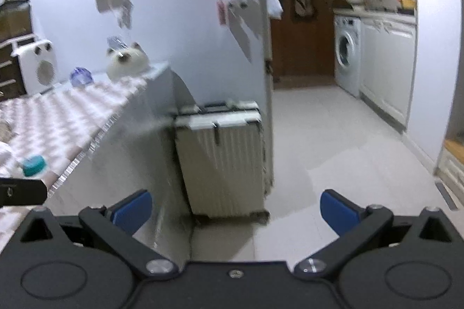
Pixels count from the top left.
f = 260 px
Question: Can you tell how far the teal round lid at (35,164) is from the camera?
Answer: Somewhere near 334mm.

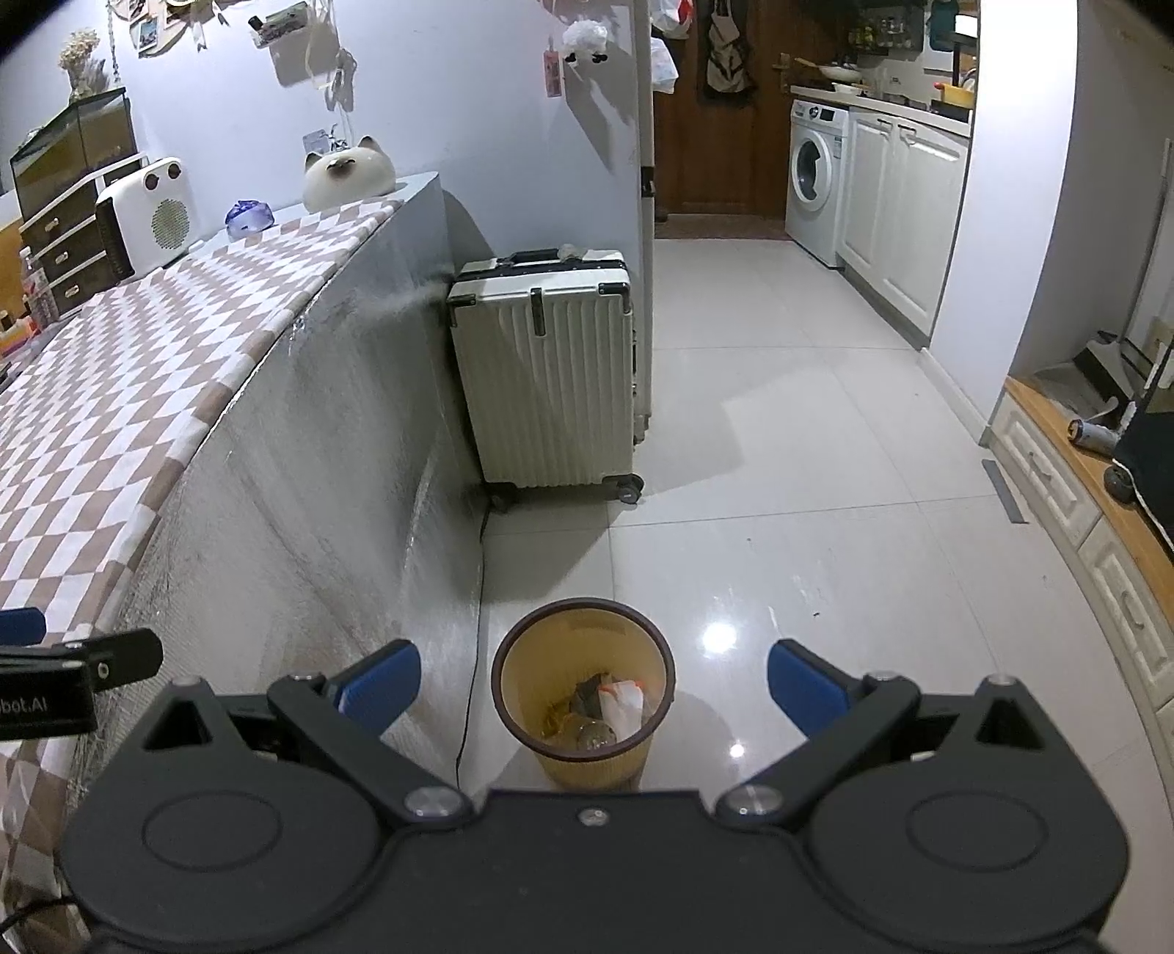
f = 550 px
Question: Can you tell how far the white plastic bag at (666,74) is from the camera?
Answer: Somewhere near 1892mm.

